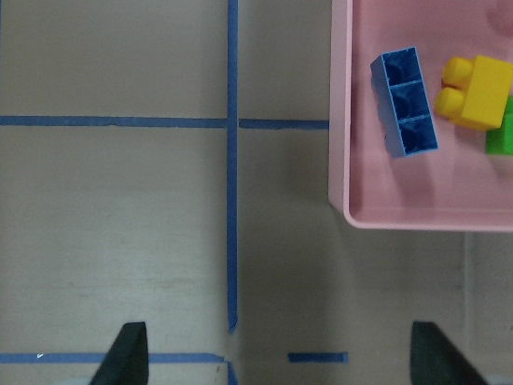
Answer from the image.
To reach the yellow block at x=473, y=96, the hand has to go right.
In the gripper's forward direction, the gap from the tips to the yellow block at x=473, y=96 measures 26cm.
